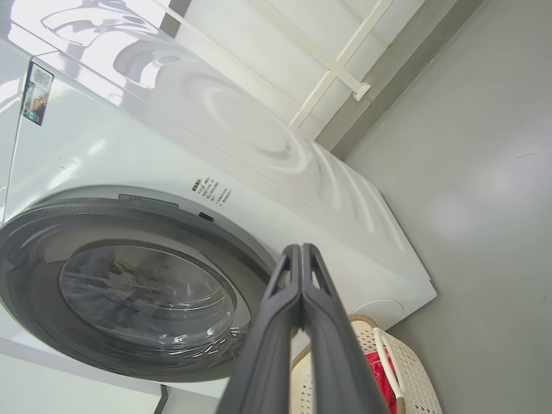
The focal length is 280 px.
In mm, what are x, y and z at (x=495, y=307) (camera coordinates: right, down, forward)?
(368, 167, 435)

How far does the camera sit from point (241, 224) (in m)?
0.411

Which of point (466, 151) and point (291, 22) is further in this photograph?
point (291, 22)

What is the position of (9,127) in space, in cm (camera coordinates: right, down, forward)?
(-31.0, -9.2, 33.9)

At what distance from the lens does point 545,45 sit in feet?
1.960

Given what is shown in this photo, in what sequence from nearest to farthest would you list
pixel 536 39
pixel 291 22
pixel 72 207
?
pixel 72 207
pixel 536 39
pixel 291 22

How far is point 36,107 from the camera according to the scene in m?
0.328

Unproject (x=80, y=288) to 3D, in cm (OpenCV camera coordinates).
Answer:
(-35.8, 15.0, 51.7)

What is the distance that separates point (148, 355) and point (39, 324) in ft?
0.665

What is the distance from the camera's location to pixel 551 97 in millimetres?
530

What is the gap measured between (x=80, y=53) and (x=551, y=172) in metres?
0.743

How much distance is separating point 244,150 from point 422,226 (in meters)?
0.472

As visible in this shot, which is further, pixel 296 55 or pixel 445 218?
pixel 296 55

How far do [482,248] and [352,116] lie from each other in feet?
2.741

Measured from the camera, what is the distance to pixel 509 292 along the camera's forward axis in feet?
1.405

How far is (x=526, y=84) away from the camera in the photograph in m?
0.597

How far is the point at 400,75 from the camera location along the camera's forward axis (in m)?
1.037

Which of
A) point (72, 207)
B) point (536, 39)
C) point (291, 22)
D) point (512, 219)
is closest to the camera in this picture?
point (72, 207)

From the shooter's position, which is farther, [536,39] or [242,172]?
[536,39]

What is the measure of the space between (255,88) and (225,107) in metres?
0.889

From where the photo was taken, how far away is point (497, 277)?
17.93 inches

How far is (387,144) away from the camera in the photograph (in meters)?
0.985

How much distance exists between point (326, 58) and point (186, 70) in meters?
0.762
